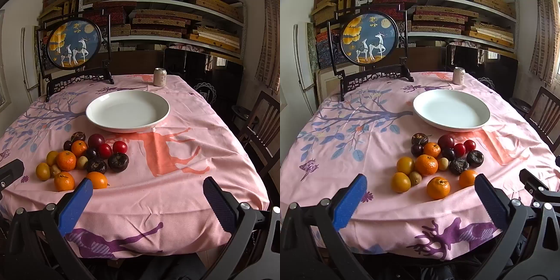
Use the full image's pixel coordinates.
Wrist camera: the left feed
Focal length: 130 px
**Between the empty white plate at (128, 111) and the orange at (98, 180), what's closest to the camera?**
the orange

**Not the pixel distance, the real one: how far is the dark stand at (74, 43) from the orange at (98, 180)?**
693 millimetres

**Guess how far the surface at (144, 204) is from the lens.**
193 millimetres

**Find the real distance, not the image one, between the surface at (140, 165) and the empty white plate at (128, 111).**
212 millimetres

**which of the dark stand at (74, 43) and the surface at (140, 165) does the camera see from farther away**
the dark stand at (74, 43)

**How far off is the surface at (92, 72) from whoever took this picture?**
640 millimetres

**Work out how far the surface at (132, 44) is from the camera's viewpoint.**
1207 millimetres

